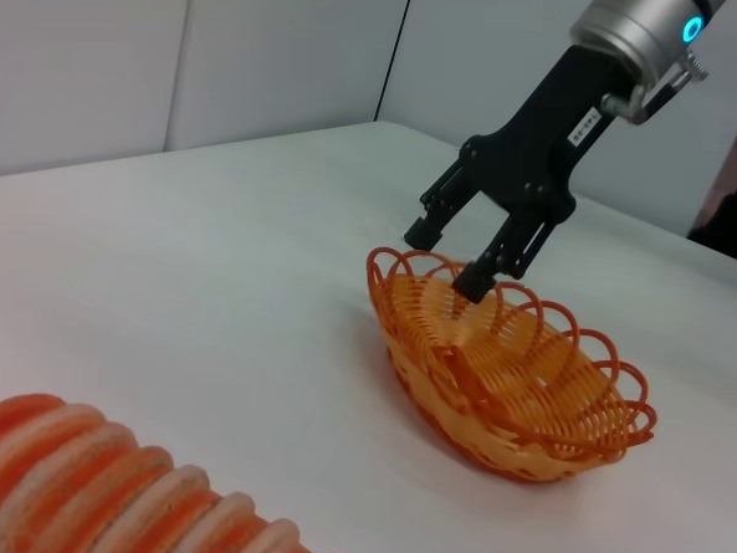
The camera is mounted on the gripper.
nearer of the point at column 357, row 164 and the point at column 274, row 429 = point at column 274, row 429
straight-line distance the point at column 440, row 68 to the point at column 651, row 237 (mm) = 294
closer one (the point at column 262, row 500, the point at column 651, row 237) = point at column 262, row 500
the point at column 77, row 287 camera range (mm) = 373
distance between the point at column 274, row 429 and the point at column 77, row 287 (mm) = 131
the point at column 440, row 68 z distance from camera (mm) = 841
